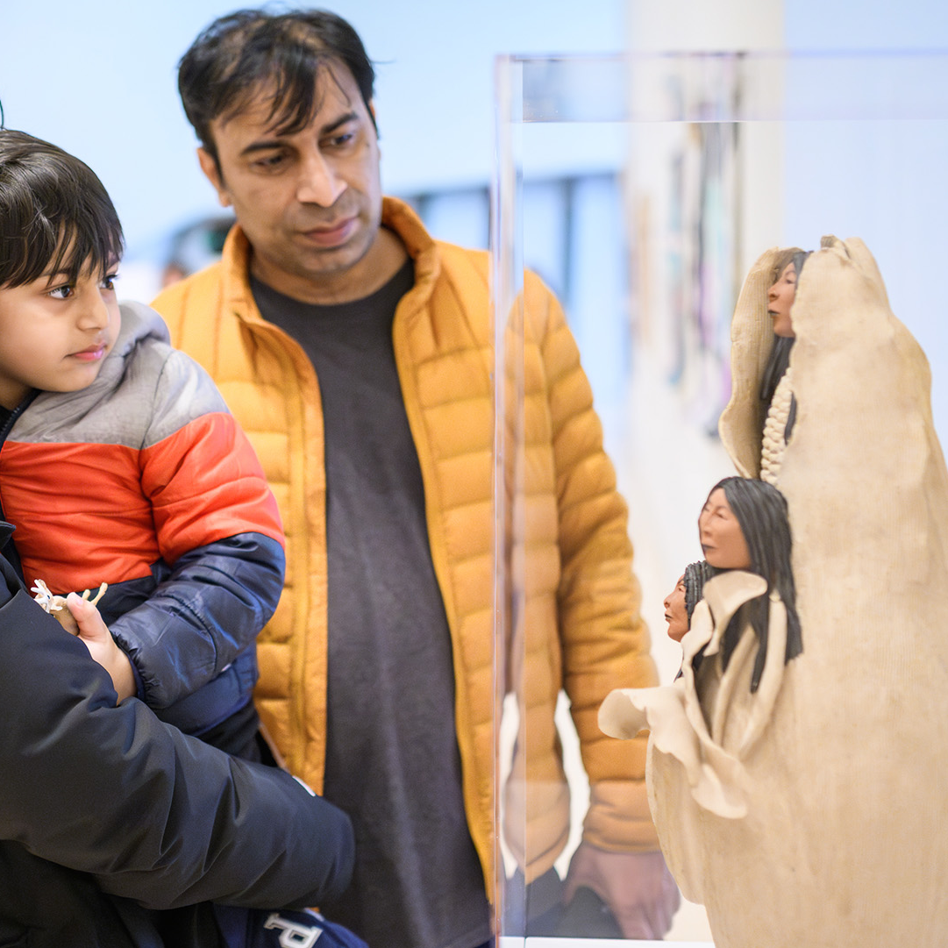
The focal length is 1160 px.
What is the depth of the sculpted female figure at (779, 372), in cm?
84.3
